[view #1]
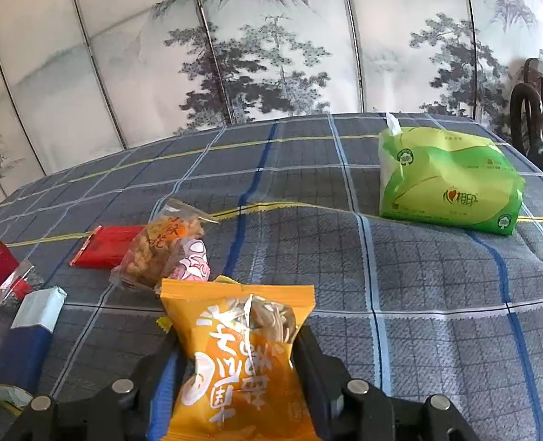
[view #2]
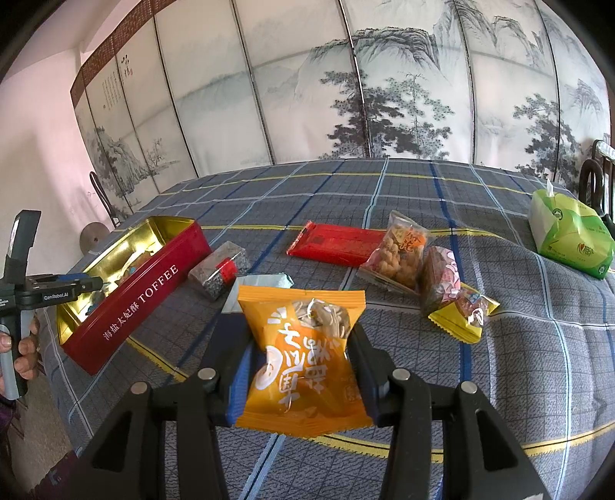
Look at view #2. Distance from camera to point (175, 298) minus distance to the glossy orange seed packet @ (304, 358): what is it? That's about 5.8 inches.
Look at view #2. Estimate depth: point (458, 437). I'd say 1.8 inches.
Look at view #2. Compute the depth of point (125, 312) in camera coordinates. The camera is 7.8 inches from point (125, 312).
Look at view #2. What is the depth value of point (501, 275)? Somewhere near 6.7 inches.
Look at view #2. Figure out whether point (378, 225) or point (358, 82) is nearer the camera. Point (378, 225), it seems.
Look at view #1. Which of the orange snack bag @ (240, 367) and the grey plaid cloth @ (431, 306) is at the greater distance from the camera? The grey plaid cloth, by depth.
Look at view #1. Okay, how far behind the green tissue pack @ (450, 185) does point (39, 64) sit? Approximately 24.0 inches.
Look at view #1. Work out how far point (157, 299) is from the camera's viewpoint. About 7.7 inches.
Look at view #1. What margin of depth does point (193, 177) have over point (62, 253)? Looks like 3.9 inches.
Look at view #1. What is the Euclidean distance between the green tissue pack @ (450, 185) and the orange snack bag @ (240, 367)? approx 8.0 inches
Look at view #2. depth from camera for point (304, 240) 10.3 inches from the camera.
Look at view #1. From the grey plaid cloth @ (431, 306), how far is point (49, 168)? About 61.3 inches.
